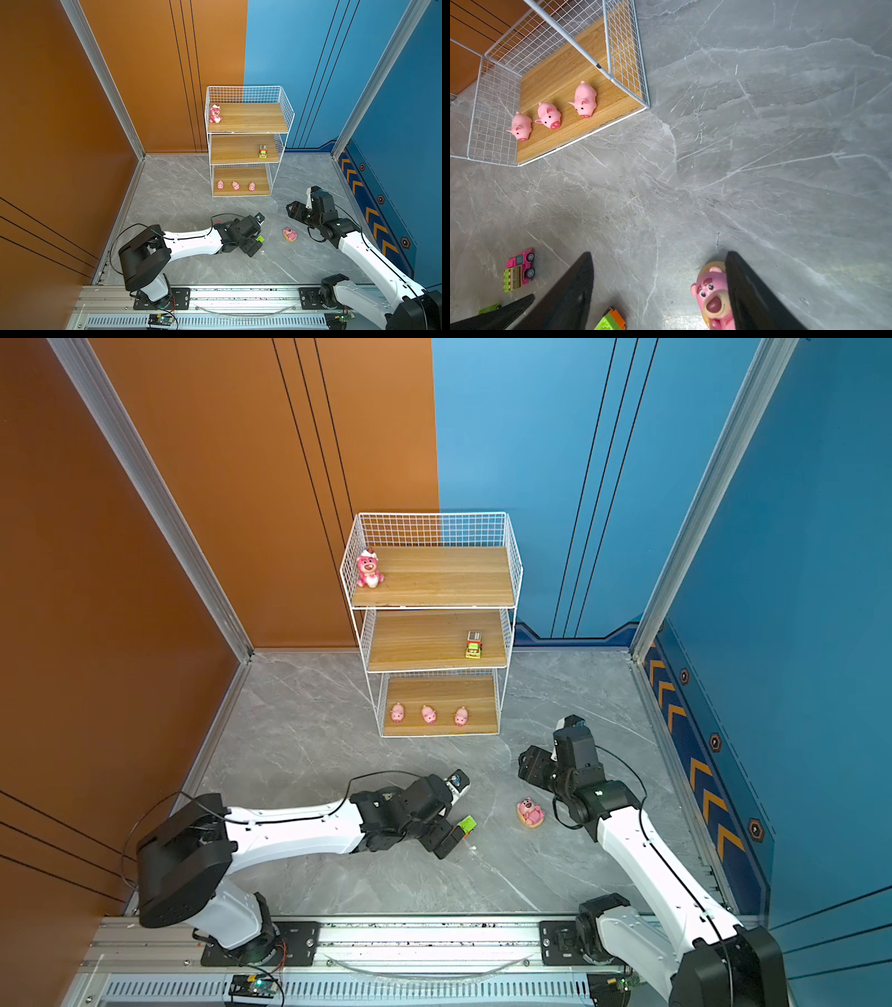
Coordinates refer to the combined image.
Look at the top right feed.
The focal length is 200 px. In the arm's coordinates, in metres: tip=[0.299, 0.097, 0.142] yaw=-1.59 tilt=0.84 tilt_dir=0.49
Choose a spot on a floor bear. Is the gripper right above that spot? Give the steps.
Floor bear: at (711, 295)
Spot straight below the gripper: (715, 227)
Offset right in the picture ≈ 0.001 m
Offset up in the picture ≈ -0.046 m
Picture right, in the arm's axes = (cos(yaw), sin(yaw)) = (cos(-1.59), sin(-1.59)) = (-0.019, -1.000)
Picture up, in the arm's axes = (-sin(yaw), cos(yaw)) = (1.000, -0.019)
Move = offset right * picture right + offset up * picture up = 0.001 * (-0.019, -1.000) + (-0.046) * (1.000, -0.019) = (-0.046, 0.000) m
New position = tip + move = (0.299, 0.097) + (-0.046, 0.000) = (0.253, 0.097) m
Distance to move = sqrt((-0.046)^2 + 0.000^2) = 0.046 m
Lined up (within 0.02 m)? 0.046 >= 0.02, so no
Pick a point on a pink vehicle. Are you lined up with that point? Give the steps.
Pink vehicle: at (520, 269)
Spot straight below the gripper: (715, 227)
Offset right in the picture ≈ -0.298 m
Offset up in the picture ≈ -0.070 m
Picture right, in the arm's axes = (cos(yaw), sin(yaw)) = (cos(-1.59), sin(-1.59)) = (-0.019, -1.000)
Picture up, in the arm's axes = (-sin(yaw), cos(yaw)) = (1.000, -0.019)
Move = offset right * picture right + offset up * picture up = -0.298 * (-0.019, -1.000) + (-0.070) * (1.000, -0.019) = (-0.064, 0.299) m
New position = tip + move = (0.299, 0.097) + (-0.064, 0.299) = (0.235, 0.396) m
Distance to move = sqrt((-0.064)^2 + 0.299^2) = 0.306 m
Lined up (within 0.02 m)? 0.306 >= 0.02, so no
